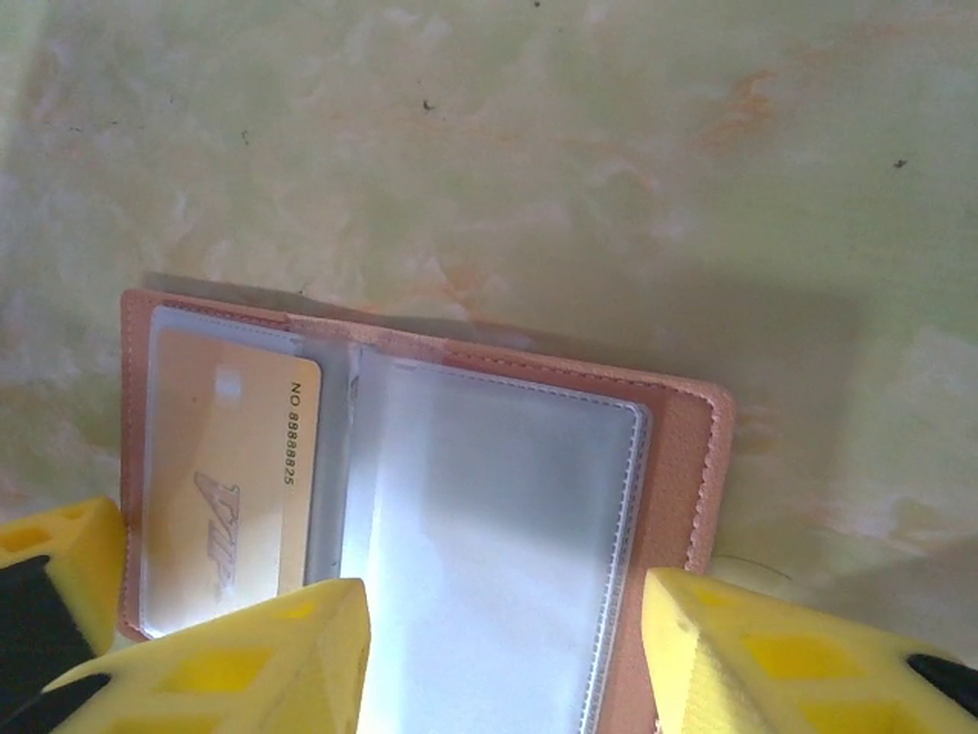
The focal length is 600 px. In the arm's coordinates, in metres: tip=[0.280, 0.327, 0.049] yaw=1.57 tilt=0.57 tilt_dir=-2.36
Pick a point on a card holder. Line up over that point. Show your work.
Card holder: at (505, 490)
Where the gripper would land: (563, 543)
Error right in the picture ≈ -0.012 m
Error up in the picture ≈ 0.011 m
Picture right, in the arm's axes = (cos(yaw), sin(yaw)) = (cos(1.57), sin(1.57)) = (0.001, 1.000)
Picture up, in the arm's axes = (-sin(yaw), cos(yaw)) = (-1.000, 0.001)
Move = error right · picture right + error up · picture up = -0.012 · (0.001, 1.000) + 0.011 · (-1.000, 0.001) = (-0.011, -0.012) m
Target = tip + move = (0.280, 0.327) + (-0.011, -0.012) = (0.269, 0.315) m
Length of the move = √((-0.011)² + (-0.012)²) = 0.016 m
Lined up already (within 0.02 m)? 0.016 < 0.02, so yes
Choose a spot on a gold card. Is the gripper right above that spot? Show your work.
Gold card: at (233, 419)
Where the gripper would land: (563, 543)
Error right in the picture ≈ -0.081 m
Error up in the picture ≈ 0.024 m
Picture right, in the arm's axes = (cos(yaw), sin(yaw)) = (cos(1.57), sin(1.57)) = (0.001, 1.000)
Picture up, in the arm's axes = (-sin(yaw), cos(yaw)) = (-1.000, 0.001)
Move = error right · picture right + error up · picture up = -0.081 · (0.001, 1.000) + 0.024 · (-1.000, 0.001) = (-0.024, -0.081) m
Target = tip + move = (0.280, 0.327) + (-0.024, -0.081) = (0.256, 0.246) m
Length of the move = √((-0.024)² + (-0.081)²) = 0.084 m
Lined up (within 0.02 m)? 0.084 ≥ 0.02, so no
